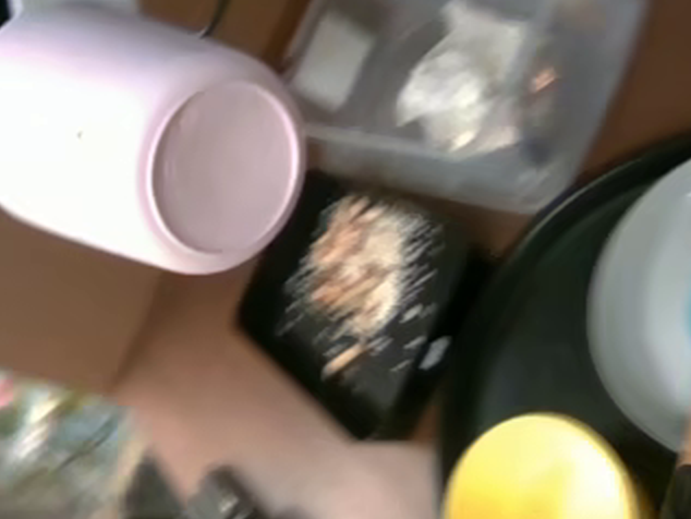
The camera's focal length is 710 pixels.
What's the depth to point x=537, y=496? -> 451mm
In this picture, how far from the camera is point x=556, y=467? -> 442mm
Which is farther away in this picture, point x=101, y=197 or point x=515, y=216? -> point x=515, y=216
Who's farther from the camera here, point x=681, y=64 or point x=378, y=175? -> point x=378, y=175
